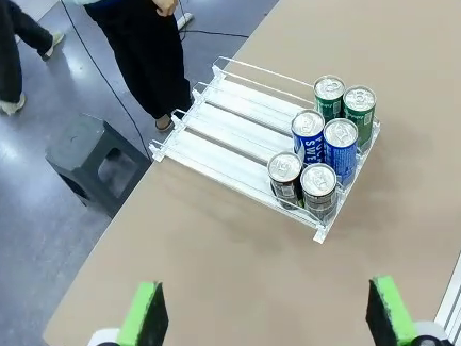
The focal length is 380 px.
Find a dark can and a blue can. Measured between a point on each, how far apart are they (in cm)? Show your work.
Dark can: pixel (307, 124), depth ≈ 57.5 cm
Blue can: pixel (341, 132), depth ≈ 55.7 cm
Offset across the image ≈ 5.1 cm
Depth offset = 57.5 - 55.7 = 1.8 cm
Total distance = √(offset across the image² + depth offset²) = √(5.1² + 1.8²) = 5.4 cm
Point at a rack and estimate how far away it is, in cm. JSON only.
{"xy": [236, 124], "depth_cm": 76.4}
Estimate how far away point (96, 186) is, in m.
1.490
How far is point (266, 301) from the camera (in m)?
0.592
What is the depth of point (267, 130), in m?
0.745
